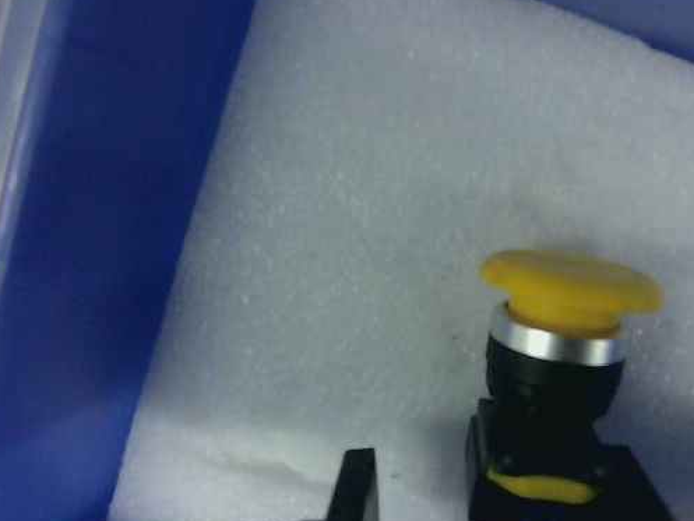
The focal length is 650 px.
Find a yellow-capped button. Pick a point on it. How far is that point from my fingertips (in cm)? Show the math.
Where the fingertips would meet: pixel (484, 484), depth ≈ 16.0 cm
Yellow-capped button: pixel (567, 295), depth ≈ 12.5 cm
Ahead = object depth - fingertip depth = 12.5 - 16.0 = -3.5 cm
Right of the fingertips ≈ 1.3 cm
Down from the fingertips ≈ -4.9 cm
Total distance = √(ahead² + right² + down²) = √((-3.5)² + 1.3² + (-4.9)²) = 6.2 cm
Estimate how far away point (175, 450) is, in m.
0.167
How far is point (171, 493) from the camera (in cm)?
16.9
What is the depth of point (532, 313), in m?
0.131
